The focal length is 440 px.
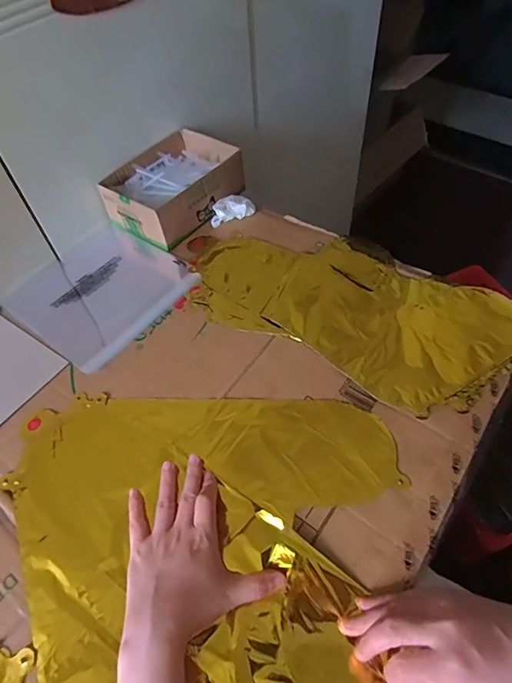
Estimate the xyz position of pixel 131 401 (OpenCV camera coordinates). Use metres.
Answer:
(-0.140, 0.067, 0.490)

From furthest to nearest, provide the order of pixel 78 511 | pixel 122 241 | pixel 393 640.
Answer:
pixel 122 241, pixel 78 511, pixel 393 640

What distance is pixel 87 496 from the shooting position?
1.399ft

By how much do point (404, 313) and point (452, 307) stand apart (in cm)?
6.1

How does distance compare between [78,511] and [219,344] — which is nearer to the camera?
[78,511]

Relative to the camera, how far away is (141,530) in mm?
398

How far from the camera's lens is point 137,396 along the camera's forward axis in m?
0.50

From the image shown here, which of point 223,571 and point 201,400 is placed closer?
point 223,571

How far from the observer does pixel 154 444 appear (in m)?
0.46

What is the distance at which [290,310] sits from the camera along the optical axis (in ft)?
1.72

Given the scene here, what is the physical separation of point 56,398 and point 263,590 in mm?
304

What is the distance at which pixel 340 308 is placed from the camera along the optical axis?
0.53m

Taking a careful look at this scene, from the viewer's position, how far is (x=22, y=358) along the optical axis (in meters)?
0.61

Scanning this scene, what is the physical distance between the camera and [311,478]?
1.405 ft

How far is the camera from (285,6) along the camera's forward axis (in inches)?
50.86

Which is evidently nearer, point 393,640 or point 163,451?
point 393,640

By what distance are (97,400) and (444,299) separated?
17.18 inches

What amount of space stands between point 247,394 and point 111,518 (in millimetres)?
182

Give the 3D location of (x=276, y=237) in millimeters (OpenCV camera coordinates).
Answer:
(30, -153, 642)

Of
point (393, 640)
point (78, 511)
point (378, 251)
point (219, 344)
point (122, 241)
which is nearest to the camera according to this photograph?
point (393, 640)

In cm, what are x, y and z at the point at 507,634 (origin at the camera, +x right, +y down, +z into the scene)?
(18.4, 21.3, 31.9)

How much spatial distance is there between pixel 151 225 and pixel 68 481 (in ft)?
1.16

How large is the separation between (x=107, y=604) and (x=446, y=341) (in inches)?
17.34
